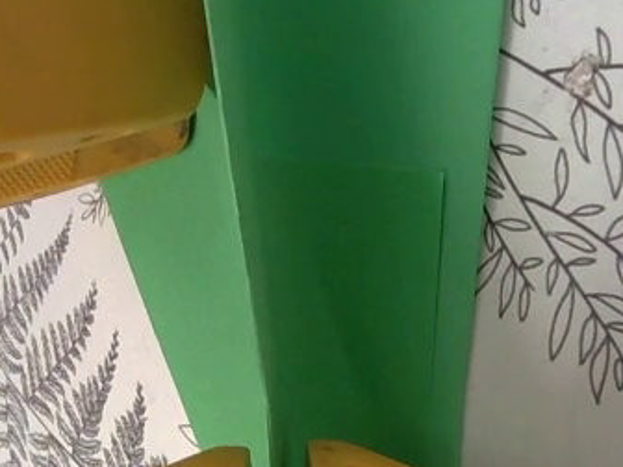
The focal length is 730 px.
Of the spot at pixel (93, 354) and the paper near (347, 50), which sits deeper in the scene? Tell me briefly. The spot at pixel (93, 354) is the more distant one.
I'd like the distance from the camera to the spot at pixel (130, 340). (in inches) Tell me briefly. Close to 5.7 inches.
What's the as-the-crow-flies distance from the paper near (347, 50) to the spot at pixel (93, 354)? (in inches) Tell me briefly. Around 3.6 inches, point to point.
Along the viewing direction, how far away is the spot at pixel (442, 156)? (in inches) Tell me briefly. Roughly 3.6 inches.
